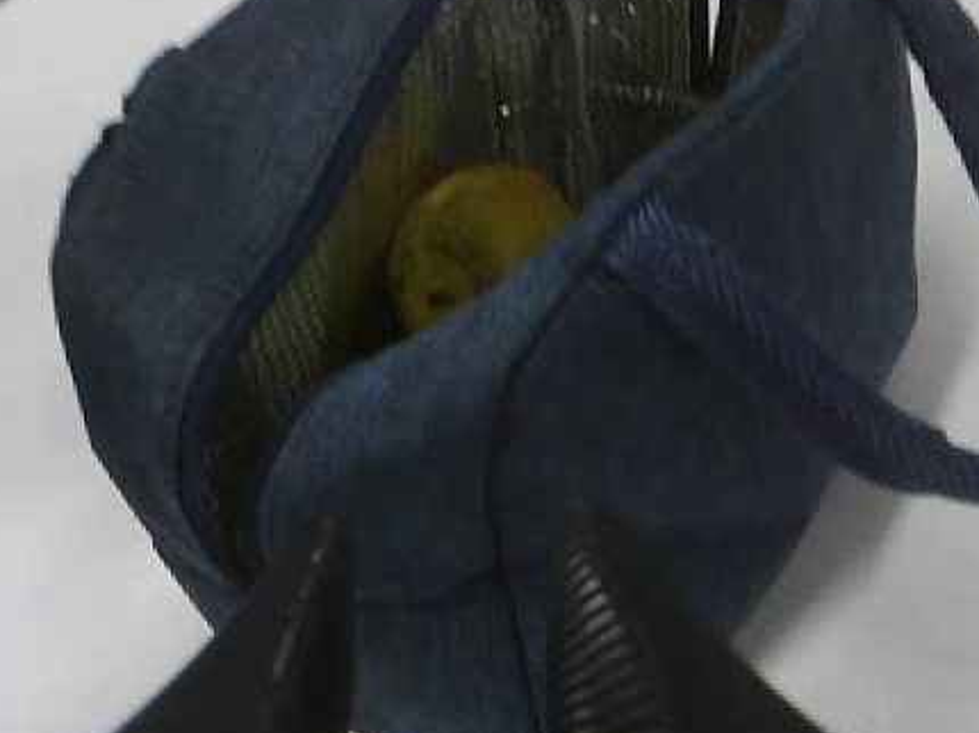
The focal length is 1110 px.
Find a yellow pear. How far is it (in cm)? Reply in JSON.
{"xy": [476, 237], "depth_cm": 33.6}
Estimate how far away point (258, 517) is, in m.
0.240
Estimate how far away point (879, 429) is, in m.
0.207
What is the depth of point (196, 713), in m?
0.080
